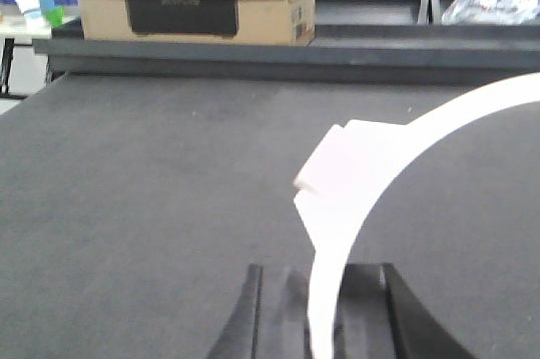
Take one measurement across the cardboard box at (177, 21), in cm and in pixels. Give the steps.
Actual span ≈ 49.5 cm
Opposite edges: (82, 22), (314, 20)
Span in the image = sqrt((314 - 82)^2 + (22 - 20)^2) = 232 px
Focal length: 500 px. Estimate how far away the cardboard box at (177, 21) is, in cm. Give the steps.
Distance from the camera = focal length * actual span / span in the image = 500 * 49.5 / 232 = 106.7 cm
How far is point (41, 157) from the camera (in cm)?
81.7
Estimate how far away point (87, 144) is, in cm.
84.9
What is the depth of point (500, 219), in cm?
63.1
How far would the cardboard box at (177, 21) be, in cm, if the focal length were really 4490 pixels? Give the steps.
Distance from the camera = focal length * actual span / span in the image = 4490 * 49.5 / 232 = 958.0 cm
